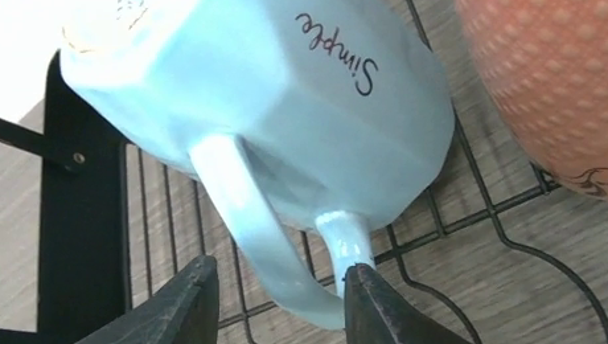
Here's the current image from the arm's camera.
1. Estimate the distance from the camera to the spot at pixel 278,64. Give it in inches.
5.3
2. is the spot at pixel 418,53 further away than 5.5 inches from cam
Yes or no?
Yes.
3. what is distance of the spot at pixel 603,234 to the camera
Give it in inches.
7.3
4. distance from camera to the spot at pixel 76,293, in inches?
10.0
5. Calculate the distance from the spot at pixel 278,64 to the spot at pixel 431,188. Give it in inches.
4.4
6. How distant is the spot at pixel 528,0 from the spot at pixel 76,293, in inches?
8.8
7. Checking: how far is the spot at pixel 603,234 from the spot at pixel 420,32, in inches?
4.4
